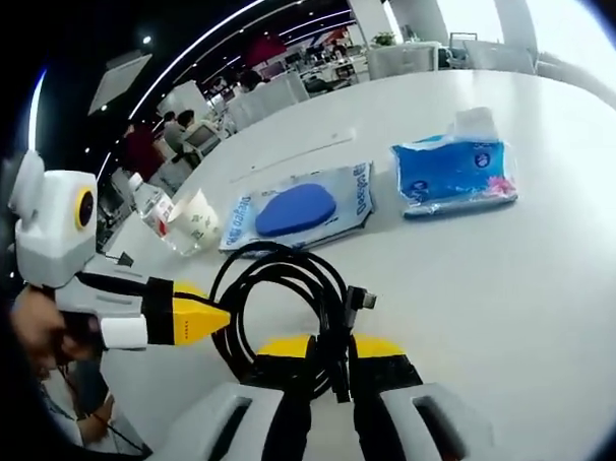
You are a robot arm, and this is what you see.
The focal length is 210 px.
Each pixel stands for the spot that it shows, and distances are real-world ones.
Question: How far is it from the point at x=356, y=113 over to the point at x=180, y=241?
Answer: Approx. 49.2 cm.

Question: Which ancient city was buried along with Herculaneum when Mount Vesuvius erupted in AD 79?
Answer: Pompeii was buried in that eruption.

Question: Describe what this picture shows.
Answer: A wide-angle view of a white table in an office, with robot grippers with yellow tips around a coiled black cable, and soft packs, a cup and a bottle nearby.

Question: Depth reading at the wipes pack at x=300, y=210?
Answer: Approx. 26.7 cm.

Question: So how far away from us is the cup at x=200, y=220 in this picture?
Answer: Approx. 29.6 cm.

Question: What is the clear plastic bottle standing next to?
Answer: A paper cup

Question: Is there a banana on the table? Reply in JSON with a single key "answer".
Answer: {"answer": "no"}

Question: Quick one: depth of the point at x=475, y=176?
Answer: Approx. 17.0 cm.

